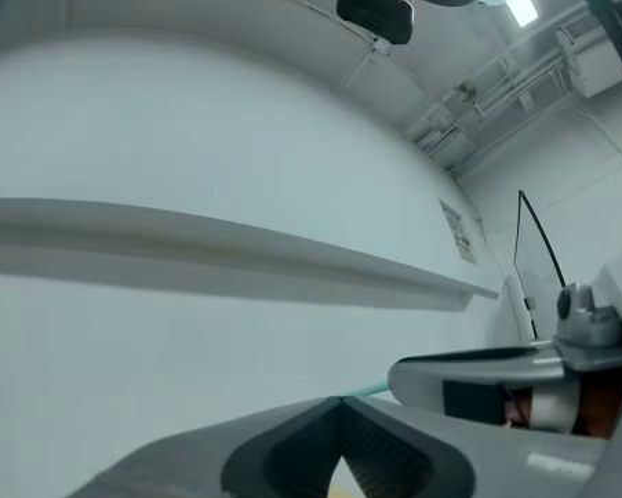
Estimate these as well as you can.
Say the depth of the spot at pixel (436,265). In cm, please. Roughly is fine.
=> That's 97cm.
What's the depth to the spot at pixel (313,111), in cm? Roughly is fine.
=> About 113cm.
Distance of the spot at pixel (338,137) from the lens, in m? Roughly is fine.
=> About 1.09m from the camera.
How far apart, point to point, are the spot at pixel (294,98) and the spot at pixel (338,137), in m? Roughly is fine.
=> I get 0.35m.
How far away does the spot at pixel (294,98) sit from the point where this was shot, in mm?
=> Roughly 1100mm.
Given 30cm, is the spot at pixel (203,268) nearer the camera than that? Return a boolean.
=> False
